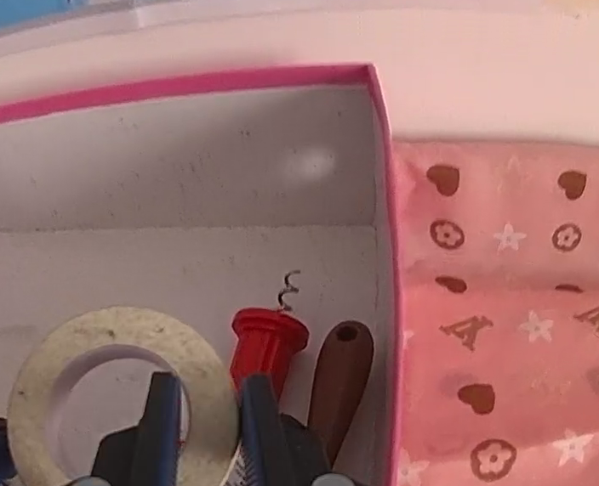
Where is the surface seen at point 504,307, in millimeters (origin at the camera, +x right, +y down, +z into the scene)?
(114, 34, 271)

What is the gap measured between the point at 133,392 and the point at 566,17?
300mm

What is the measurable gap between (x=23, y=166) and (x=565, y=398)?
34.0 cm

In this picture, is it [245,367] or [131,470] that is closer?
[131,470]

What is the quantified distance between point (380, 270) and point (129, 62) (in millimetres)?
191

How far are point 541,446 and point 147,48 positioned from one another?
293 millimetres

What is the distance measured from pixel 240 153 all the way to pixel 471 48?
0.465ft

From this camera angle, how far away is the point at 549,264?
298 mm

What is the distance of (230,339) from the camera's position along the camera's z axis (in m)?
0.263

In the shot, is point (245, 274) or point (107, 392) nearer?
point (107, 392)

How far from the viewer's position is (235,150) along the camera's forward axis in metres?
0.284

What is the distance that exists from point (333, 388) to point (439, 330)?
8.3 centimetres

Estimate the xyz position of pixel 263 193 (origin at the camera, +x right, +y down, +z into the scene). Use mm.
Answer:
(-21, -29, 303)

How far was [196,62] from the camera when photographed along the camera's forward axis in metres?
0.285

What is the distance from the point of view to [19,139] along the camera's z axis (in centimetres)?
28.5

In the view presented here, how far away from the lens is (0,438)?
0.113 m

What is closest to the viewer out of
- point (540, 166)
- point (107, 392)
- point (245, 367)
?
point (245, 367)

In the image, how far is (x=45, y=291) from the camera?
0.301 meters

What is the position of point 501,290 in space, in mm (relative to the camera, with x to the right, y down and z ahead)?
(116, 26, 281)

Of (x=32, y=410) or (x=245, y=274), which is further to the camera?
(x=245, y=274)

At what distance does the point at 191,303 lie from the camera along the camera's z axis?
0.928ft

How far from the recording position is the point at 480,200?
28.6cm

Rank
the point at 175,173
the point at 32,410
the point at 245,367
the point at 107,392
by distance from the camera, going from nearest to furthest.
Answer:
the point at 32,410 < the point at 245,367 < the point at 107,392 < the point at 175,173
